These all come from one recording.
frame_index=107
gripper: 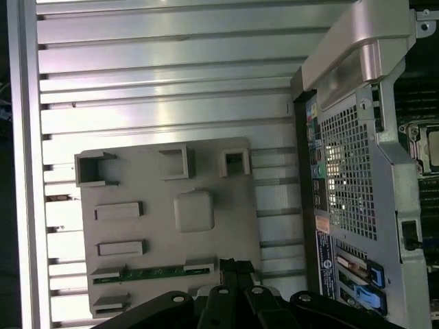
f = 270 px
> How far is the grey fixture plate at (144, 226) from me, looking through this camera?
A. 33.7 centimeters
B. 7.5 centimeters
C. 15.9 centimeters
A
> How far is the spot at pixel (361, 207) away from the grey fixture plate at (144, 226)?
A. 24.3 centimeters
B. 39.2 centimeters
A
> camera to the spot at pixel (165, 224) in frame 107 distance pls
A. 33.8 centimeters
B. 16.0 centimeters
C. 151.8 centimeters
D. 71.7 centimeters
A
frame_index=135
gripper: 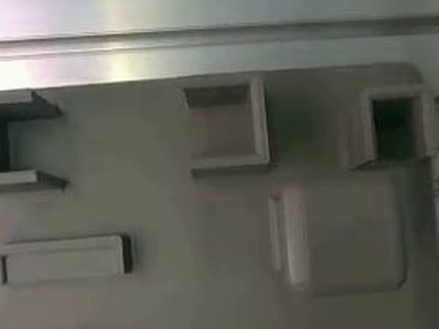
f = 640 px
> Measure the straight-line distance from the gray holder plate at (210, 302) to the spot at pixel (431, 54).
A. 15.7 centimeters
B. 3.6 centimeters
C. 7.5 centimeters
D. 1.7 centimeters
A
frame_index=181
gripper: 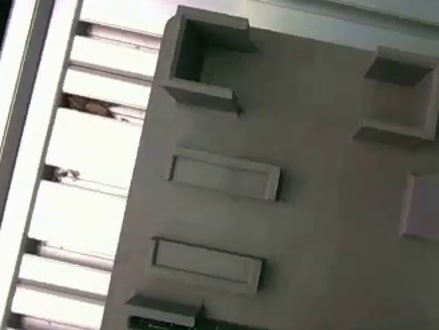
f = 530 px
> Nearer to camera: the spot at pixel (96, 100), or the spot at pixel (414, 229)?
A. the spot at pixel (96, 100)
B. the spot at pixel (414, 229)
B
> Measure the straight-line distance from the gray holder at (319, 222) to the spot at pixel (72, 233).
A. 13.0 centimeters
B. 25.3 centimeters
A
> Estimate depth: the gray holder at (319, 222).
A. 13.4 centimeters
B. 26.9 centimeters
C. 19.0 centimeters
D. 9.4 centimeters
B
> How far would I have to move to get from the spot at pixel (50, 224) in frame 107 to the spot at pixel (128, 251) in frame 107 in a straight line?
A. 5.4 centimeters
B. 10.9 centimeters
B
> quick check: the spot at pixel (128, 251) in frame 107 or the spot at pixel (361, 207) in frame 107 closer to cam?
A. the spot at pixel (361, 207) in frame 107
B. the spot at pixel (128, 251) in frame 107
A
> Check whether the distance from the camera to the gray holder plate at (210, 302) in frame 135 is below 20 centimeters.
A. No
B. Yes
A
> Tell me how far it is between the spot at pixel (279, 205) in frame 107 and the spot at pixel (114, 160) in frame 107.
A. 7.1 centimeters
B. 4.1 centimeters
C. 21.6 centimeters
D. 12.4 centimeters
C
